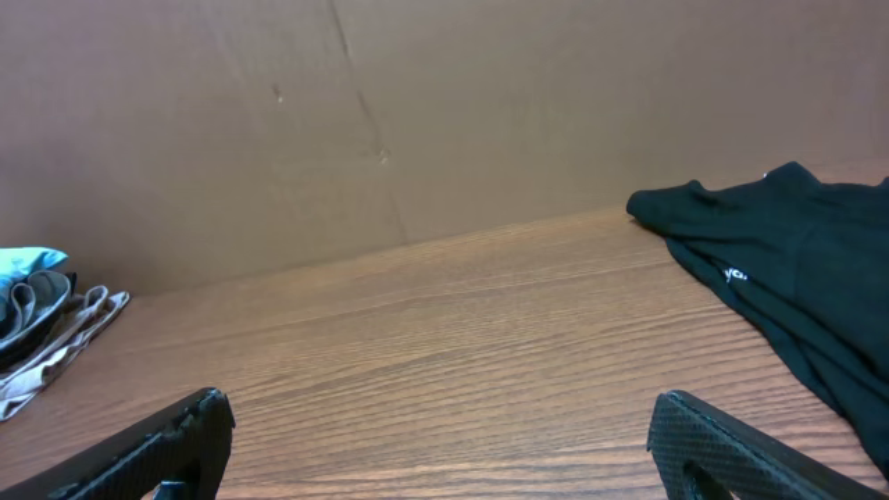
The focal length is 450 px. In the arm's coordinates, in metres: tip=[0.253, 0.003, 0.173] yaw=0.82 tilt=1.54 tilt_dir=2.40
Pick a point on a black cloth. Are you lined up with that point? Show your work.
Black cloth: at (792, 264)
Going straight down, the gripper lands: below the picture
Error right in the picture ≈ 0.257 m
Error up in the picture ≈ 0.259 m
Picture right, in the arm's axes = (cos(yaw), sin(yaw)) = (cos(0.82), sin(0.82)) = (0.682, 0.731)
Picture up, in the arm's axes = (-sin(yaw), cos(yaw)) = (-0.731, 0.682)
Move = error right × picture right + error up × picture up = 0.257 × (0.682, 0.731) + 0.259 × (-0.731, 0.682) = (-0.014, 0.365) m
Target = tip + move = (0.253, 0.003) + (-0.014, 0.365) = (0.239, 0.368) m
Length of the move = √((-0.014)² + 0.365²) = 0.365 m
Lined up (within 0.02 m)? 0.365 ≥ 0.02, so no
